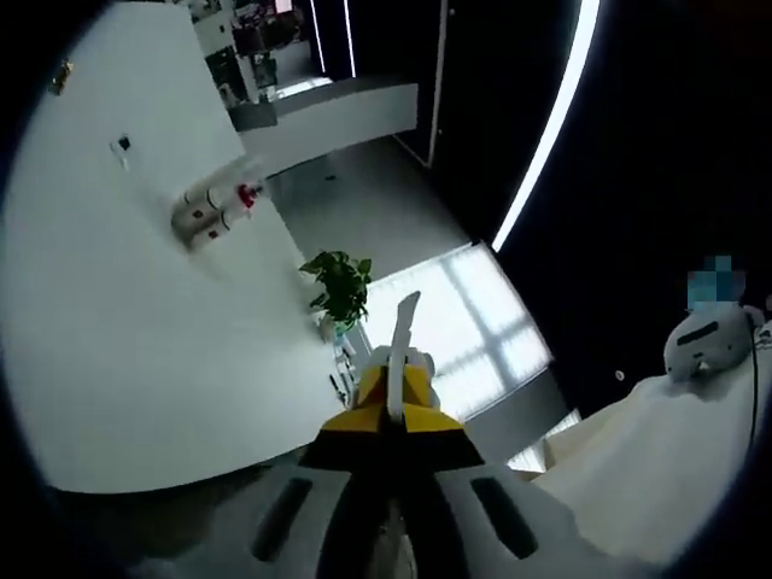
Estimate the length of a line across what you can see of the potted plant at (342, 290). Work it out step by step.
Physical size ≈ 26.8 cm
Edge pixels: (313, 299), (367, 284)
Apparent size = sqrt((367 - 313)^2 + (299 - 284)^2) = 56 px
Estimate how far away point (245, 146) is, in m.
2.138
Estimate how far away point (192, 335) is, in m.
0.265
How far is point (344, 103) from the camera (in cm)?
223.4
